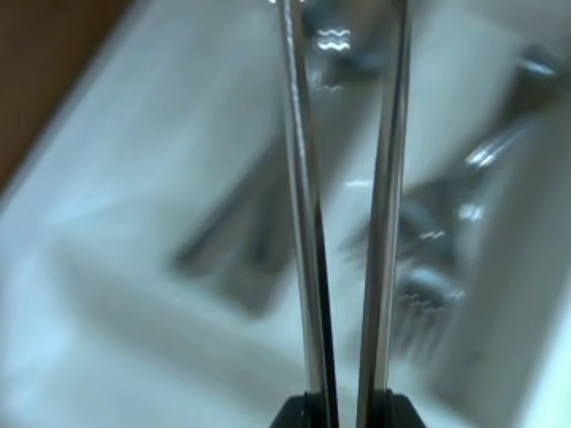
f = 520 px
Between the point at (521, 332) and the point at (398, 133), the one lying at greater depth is the point at (398, 133).
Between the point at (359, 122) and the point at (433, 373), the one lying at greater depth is the point at (359, 122).
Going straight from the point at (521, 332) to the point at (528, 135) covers 0.107 m.
